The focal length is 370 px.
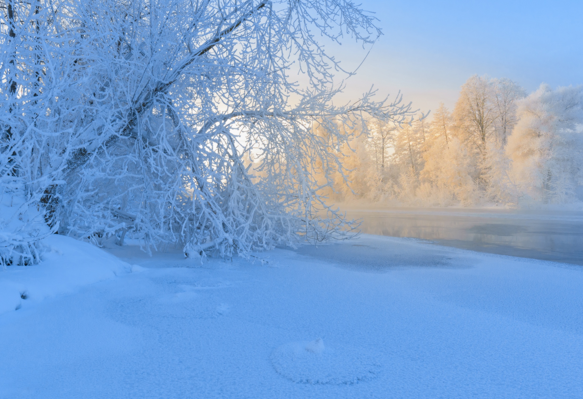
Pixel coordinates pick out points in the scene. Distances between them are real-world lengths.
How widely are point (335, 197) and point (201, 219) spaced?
28.8 meters

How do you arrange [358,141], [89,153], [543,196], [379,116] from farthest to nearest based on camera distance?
[358,141] → [543,196] → [379,116] → [89,153]

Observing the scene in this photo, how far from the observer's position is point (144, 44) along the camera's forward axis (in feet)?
13.9

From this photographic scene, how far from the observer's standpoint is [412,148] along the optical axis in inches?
1237

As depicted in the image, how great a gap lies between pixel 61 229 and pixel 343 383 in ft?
12.9

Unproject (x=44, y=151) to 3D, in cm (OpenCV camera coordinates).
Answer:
(-240, -47, 362)

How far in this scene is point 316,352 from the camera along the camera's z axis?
70.0 inches

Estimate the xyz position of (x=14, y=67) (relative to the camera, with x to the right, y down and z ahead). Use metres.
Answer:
(-2.00, -0.95, 2.70)

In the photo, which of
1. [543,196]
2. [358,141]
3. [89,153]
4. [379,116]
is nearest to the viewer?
[89,153]

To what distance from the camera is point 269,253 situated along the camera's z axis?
530cm

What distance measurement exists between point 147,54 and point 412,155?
97.5ft

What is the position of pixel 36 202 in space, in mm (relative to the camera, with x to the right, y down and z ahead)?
(-2454, 27, 3588)

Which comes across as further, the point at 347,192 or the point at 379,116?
the point at 347,192

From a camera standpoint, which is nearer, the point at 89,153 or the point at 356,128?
the point at 89,153

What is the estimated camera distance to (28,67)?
368 cm

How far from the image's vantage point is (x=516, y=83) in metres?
26.8

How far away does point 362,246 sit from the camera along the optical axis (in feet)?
20.1

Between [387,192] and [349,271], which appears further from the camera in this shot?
[387,192]

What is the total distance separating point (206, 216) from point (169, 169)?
110 cm

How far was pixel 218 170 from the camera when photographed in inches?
189

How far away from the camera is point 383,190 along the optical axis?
1174 inches

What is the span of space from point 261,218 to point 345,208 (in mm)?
19188

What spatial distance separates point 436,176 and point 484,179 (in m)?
3.08
